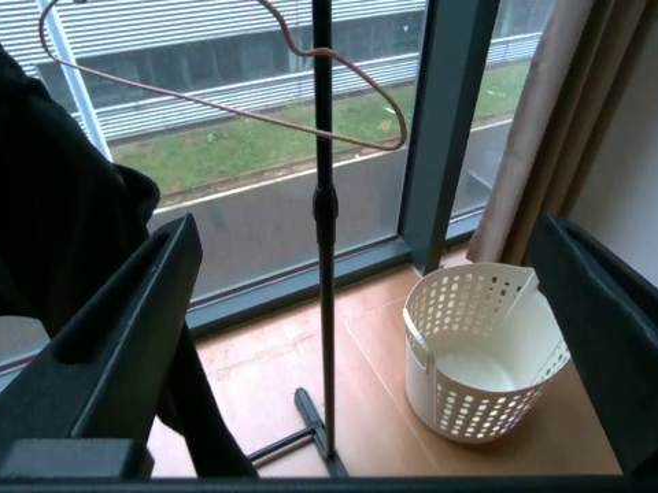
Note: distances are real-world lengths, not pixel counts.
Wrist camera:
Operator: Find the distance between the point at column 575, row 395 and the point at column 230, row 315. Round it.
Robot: Approximately 104 cm.
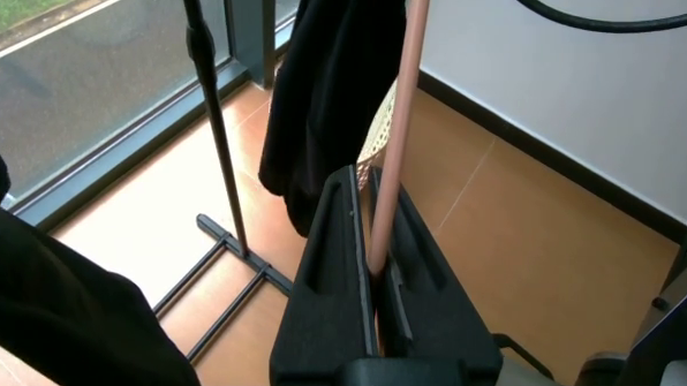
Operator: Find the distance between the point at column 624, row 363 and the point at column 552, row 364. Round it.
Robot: Approximately 87 cm.
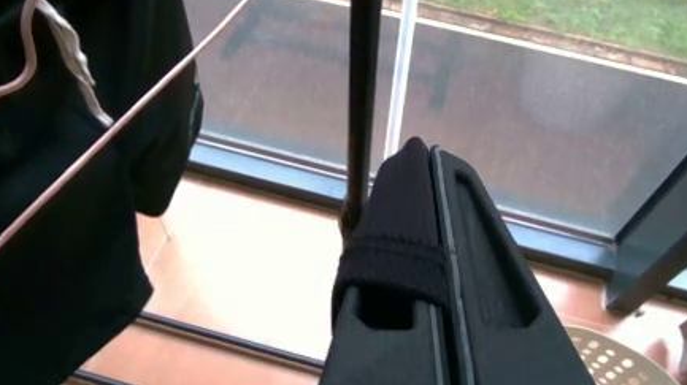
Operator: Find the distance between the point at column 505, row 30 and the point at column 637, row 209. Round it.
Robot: Approximately 62 cm.
